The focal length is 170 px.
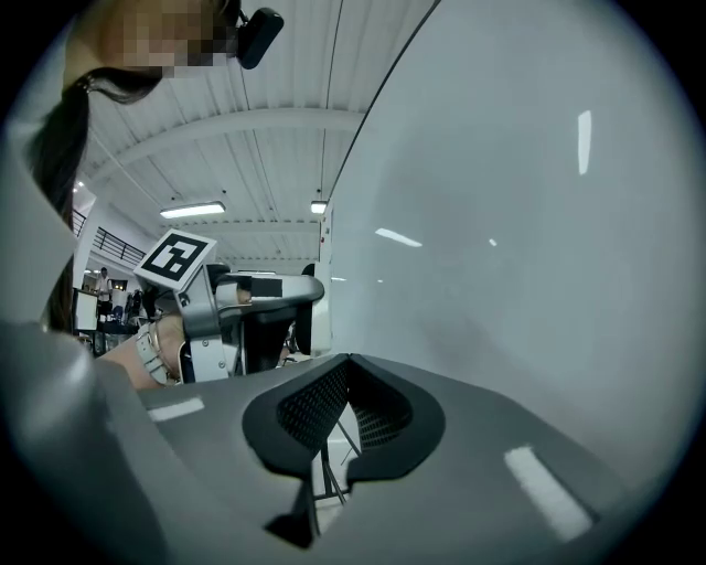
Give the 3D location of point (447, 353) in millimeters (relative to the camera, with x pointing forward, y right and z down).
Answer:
(141, 90, 74)

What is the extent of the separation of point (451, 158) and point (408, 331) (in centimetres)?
20.4

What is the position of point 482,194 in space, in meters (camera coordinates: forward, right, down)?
(0.112, 0.108, -0.070)

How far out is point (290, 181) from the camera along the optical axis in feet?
5.89

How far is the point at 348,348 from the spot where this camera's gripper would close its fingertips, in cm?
31.3

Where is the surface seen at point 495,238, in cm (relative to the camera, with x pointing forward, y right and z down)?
(10.4, 10.9, -3.0)

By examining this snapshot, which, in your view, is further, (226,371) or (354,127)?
(354,127)

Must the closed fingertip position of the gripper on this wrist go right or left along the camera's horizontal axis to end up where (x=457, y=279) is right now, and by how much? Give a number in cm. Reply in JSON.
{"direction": "right", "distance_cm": 10.1}

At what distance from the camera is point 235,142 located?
116.5cm

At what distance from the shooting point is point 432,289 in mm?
167

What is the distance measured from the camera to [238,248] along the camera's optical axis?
3.19 metres

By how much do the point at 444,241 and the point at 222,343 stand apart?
226 mm

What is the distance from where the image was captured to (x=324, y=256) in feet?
2.24

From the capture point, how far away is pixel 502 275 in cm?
10.0

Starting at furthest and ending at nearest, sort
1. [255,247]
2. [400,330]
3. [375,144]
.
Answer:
1. [255,247]
2. [375,144]
3. [400,330]

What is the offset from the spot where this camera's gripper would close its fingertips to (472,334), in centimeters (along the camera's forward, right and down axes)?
(1.2, 10.6, -0.4)

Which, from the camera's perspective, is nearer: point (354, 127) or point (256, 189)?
point (354, 127)

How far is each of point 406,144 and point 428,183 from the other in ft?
0.31

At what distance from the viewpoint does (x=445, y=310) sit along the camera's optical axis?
150 millimetres

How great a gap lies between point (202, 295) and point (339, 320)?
38.3 centimetres

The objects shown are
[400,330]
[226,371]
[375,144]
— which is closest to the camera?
[226,371]

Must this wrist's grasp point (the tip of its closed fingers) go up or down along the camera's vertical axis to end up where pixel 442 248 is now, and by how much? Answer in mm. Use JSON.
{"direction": "up", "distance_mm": 82}

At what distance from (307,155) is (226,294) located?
1906 mm

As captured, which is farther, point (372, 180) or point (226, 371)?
point (372, 180)

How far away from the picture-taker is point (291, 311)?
0.18 metres

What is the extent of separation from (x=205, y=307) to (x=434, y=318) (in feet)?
0.68

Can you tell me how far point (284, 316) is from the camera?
7.09 inches
